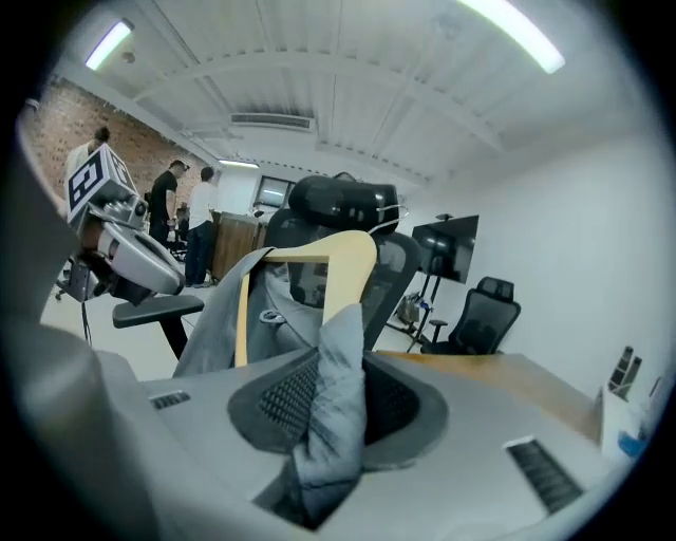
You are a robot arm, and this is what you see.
The depth of the spot at 212,253 is 1.76 metres.
As far as I can tell, the spot at 283,140 is 2.12 metres from the camera.
From where the picture was taken, the spot at 449,275 is about 1.47 metres away.
From the viewpoint of this photo, the spot at 283,152 is 3.01 metres away.
A string stretched from the spot at 449,275 to the spot at 212,253 would measure 2.84 metres.
Of the two, the spot at 394,250 and the spot at 429,316, the one nearest the camera is the spot at 394,250.
Along the camera's viewing axis, the spot at 351,150 is 2.55 metres out.
